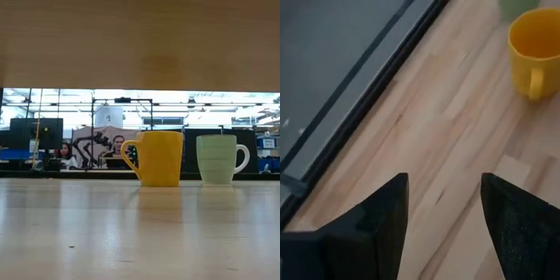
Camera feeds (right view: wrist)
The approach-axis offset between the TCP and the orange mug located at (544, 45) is 29.2 cm.
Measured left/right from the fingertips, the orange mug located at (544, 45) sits 16.1 cm to the right.
